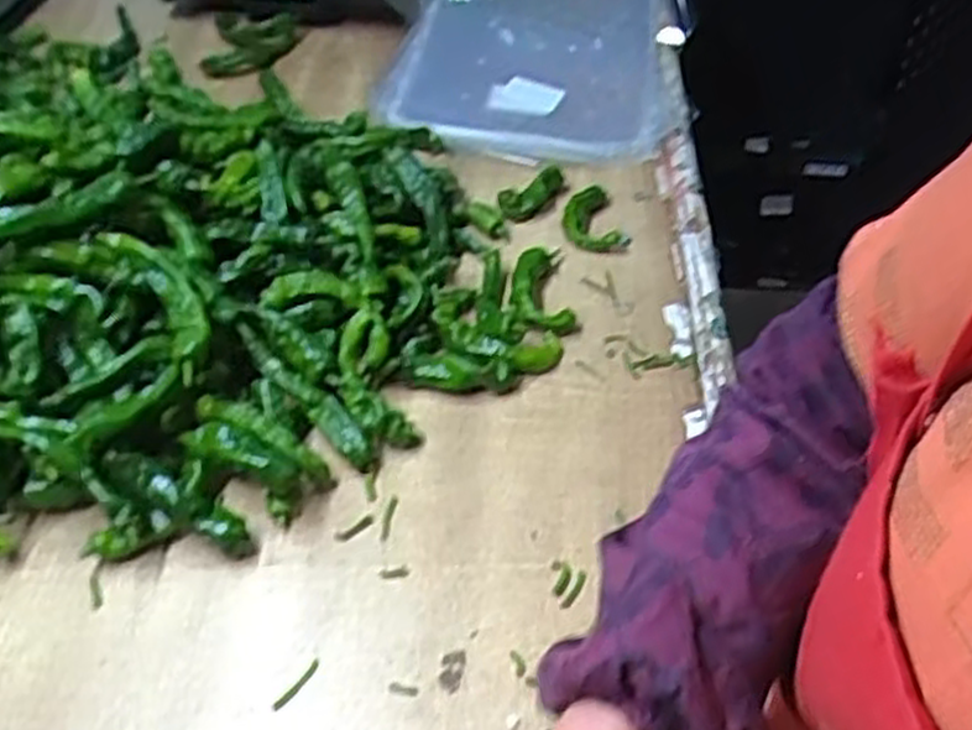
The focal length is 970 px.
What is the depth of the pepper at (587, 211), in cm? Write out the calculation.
Opposite edges: (585, 187), (617, 252)
Actual size ≈ 6.5 cm
Apparent size = sqrt((617 - 585)^2 + (252 - 187)^2) = 72 px
Depth = focal length * actual size / apparent size = 970 * 6.5 / 72 = 87.6 cm
